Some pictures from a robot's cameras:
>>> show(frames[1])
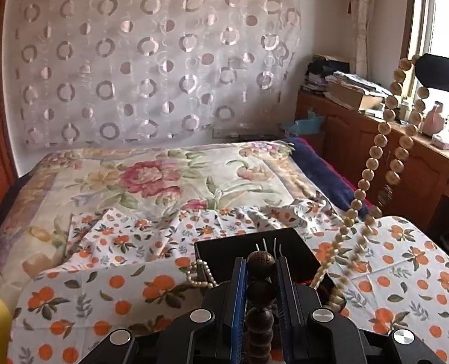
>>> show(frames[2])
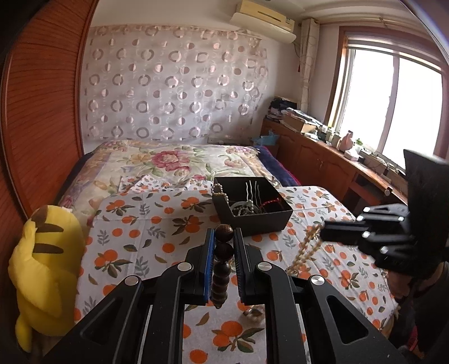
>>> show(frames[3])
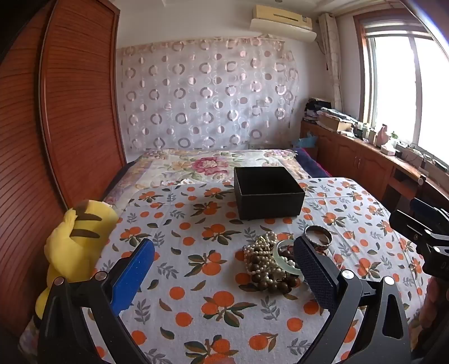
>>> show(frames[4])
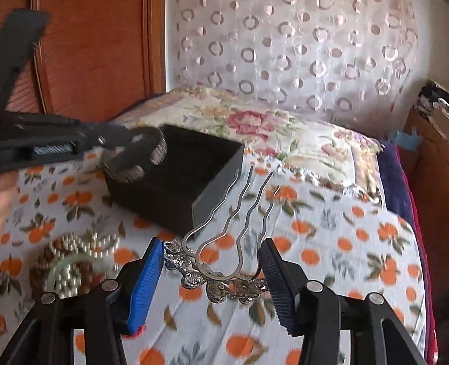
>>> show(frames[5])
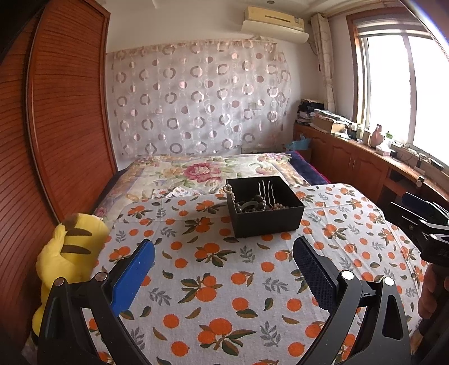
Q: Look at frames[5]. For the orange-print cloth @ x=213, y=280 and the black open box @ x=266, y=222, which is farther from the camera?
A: the black open box
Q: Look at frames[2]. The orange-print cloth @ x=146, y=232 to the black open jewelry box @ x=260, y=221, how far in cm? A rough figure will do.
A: roughly 21 centimeters
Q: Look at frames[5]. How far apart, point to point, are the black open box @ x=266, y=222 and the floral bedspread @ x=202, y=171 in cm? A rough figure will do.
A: roughly 97 centimeters
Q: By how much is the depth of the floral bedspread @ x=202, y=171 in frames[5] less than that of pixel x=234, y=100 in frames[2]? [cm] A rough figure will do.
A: 76 centimeters
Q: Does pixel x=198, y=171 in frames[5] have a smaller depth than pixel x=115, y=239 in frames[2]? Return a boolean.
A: false
